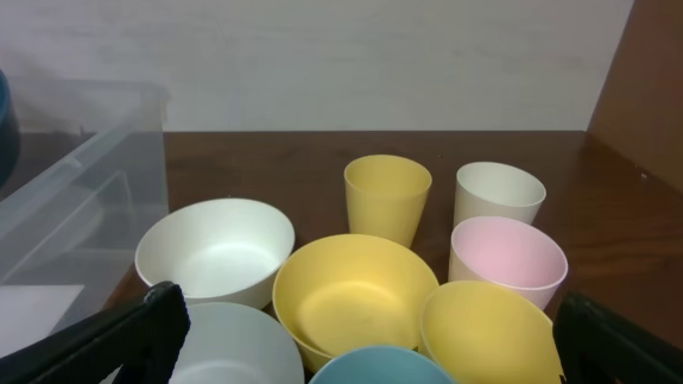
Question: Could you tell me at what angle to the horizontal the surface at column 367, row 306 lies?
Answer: 1 degree

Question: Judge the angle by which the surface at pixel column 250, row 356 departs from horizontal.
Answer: 76 degrees

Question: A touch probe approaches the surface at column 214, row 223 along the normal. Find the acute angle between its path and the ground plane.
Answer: 13 degrees

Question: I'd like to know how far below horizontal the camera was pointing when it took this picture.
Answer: 32 degrees

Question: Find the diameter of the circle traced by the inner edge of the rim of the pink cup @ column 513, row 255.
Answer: 7 cm

